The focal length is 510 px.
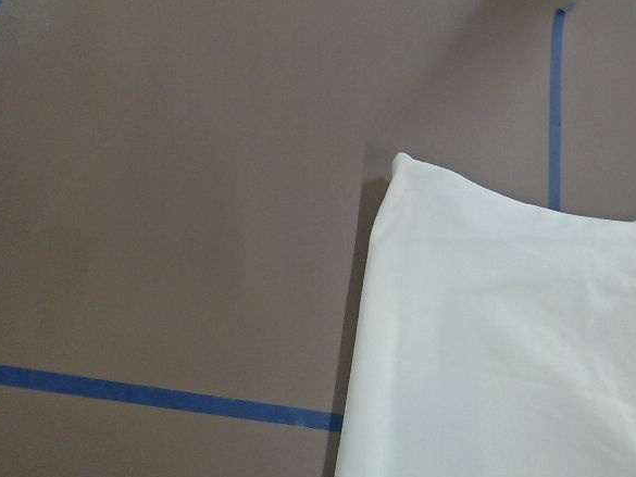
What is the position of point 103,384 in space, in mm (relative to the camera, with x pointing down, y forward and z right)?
(79, 272, -116)

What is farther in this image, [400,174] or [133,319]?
[400,174]

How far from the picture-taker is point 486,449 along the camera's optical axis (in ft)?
1.018

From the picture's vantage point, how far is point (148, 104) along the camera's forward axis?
31.9 cm

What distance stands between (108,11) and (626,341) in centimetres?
41.5

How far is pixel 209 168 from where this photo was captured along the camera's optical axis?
317mm

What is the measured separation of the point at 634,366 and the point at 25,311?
1.272 feet

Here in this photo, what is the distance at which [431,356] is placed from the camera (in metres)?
0.316

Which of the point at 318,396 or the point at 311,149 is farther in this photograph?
the point at 311,149

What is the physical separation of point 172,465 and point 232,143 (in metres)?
0.192

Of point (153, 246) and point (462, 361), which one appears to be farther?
point (462, 361)

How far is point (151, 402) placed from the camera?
275mm

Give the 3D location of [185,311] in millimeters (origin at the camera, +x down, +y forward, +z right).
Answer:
(42, 292, -77)

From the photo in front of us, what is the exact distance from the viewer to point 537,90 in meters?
0.394

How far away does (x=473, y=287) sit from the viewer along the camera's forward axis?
33.7 cm

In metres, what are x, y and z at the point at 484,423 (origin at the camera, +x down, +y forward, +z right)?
(0.115, 0.315, 0.104)

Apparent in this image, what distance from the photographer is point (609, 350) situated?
0.347m

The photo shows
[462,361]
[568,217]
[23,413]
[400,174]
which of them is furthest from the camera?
[568,217]

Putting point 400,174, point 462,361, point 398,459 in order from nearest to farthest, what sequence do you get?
point 398,459 < point 462,361 < point 400,174

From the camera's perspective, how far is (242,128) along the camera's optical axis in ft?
1.081

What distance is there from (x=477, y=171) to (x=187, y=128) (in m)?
0.203

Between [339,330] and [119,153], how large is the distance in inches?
6.78

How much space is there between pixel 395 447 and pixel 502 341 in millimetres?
99
